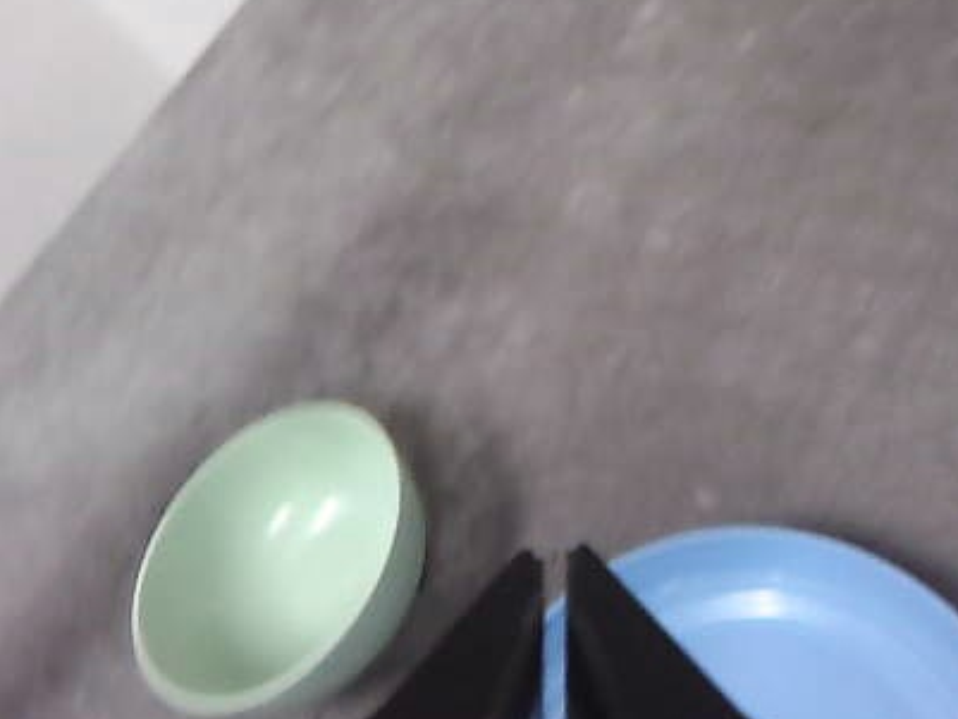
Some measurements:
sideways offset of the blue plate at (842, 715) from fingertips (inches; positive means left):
-3.7
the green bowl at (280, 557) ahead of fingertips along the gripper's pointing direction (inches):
13.0
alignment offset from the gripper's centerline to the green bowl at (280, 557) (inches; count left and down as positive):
[5.0, 8.4]
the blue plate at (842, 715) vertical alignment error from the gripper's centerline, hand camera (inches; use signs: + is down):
6.9
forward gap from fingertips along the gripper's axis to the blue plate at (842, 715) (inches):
7.0
